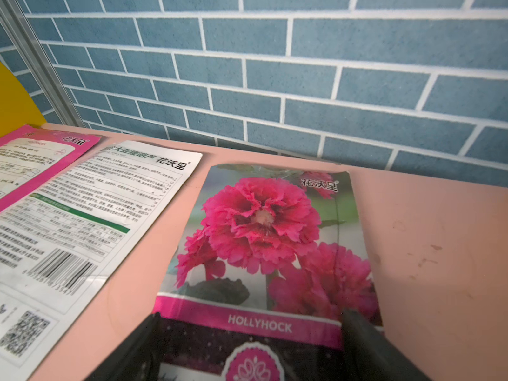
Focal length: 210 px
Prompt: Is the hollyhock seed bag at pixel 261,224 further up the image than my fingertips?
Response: yes

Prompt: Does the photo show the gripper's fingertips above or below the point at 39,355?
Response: above

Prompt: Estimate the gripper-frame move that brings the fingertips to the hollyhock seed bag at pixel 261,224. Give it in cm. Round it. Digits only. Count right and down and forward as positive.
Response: [+1, -1, +5]

